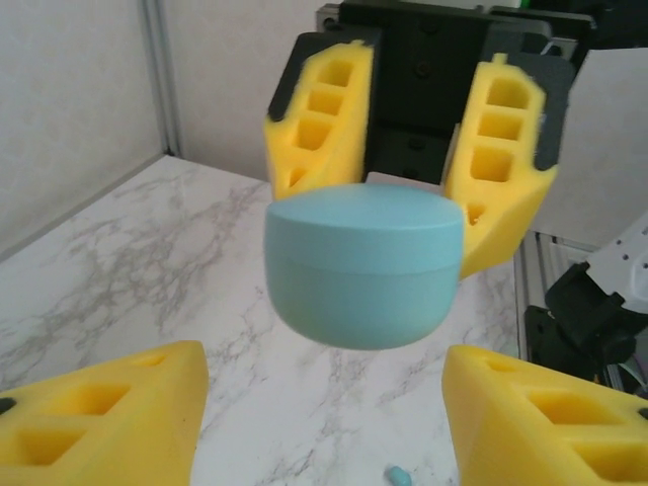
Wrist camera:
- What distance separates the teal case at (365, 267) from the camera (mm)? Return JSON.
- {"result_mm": 64}
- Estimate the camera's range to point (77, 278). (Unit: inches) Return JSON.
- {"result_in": 21.2}
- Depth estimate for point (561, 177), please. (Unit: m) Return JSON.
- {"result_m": 0.660}
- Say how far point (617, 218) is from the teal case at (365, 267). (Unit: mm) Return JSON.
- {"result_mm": 787}
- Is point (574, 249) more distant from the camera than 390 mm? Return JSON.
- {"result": true}
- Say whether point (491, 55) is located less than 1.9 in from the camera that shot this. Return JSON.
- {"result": false}
